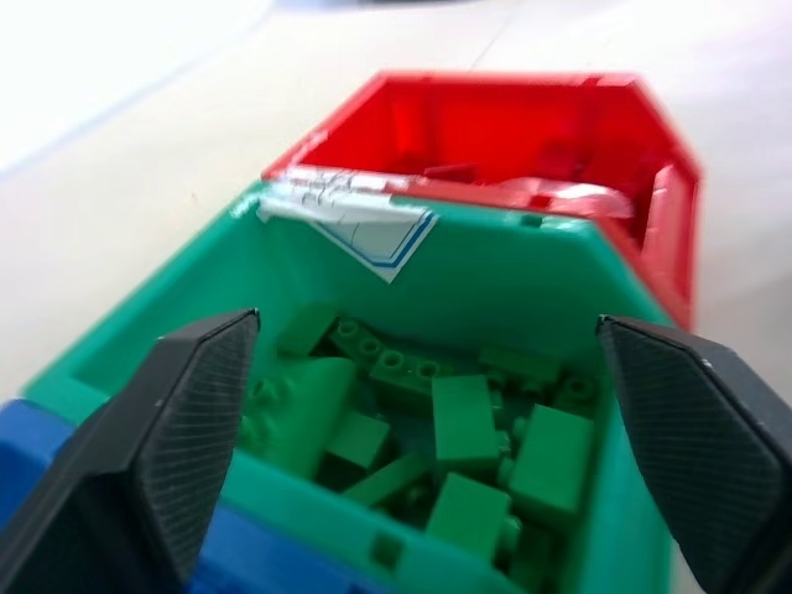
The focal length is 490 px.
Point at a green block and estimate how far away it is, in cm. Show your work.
Pixel: (472, 519)
Endpoints: (437, 502), (517, 535)
Apparent size = √((517 − 437)² + (535 − 502)²) = 87 px
Physical size ≈ 2.5 cm
Distance = focal length × physical size / apparent size = 490 × 2.5 / 87 = 14.1 cm
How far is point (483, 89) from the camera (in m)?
0.259
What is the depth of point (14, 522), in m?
0.053
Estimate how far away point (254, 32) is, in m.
0.662
